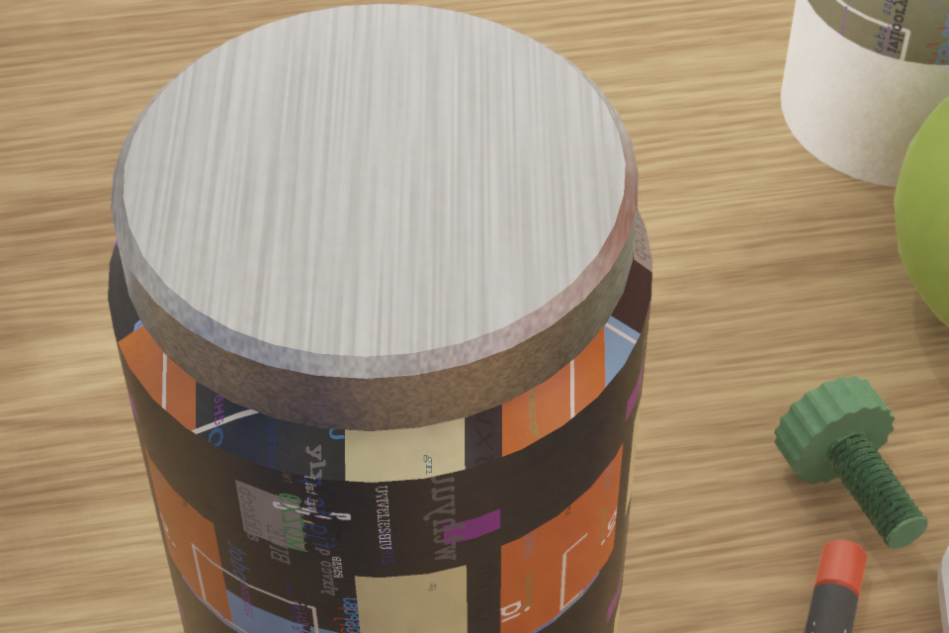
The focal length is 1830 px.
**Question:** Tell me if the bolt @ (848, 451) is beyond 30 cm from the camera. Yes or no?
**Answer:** Yes

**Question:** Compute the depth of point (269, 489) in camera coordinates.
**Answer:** That's 25.1 cm.

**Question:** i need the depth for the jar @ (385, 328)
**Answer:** Estimated at 23.7 cm.

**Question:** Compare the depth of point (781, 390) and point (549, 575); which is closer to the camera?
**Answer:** Pretty sure it's point (549, 575).

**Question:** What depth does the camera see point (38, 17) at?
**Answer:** It's roughly 49.8 cm from the lens.

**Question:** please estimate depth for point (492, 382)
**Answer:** The depth is 24.1 cm.

